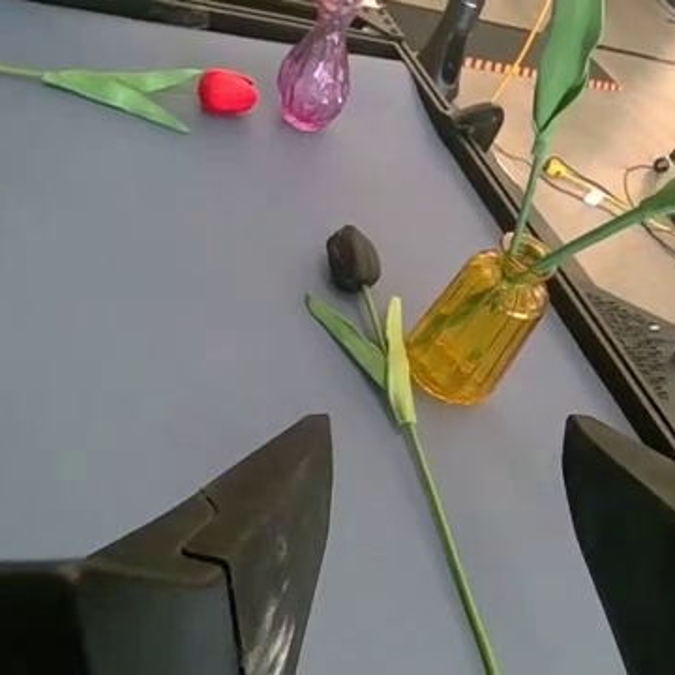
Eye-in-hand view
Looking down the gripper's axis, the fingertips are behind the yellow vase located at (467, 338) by 254 mm.
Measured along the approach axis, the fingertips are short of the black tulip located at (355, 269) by 305 mm.
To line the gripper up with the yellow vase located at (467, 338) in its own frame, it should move 33 mm to the right and 74 mm down.
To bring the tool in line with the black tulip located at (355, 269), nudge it left.
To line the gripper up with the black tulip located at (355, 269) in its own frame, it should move 38 mm to the left and 43 mm down.
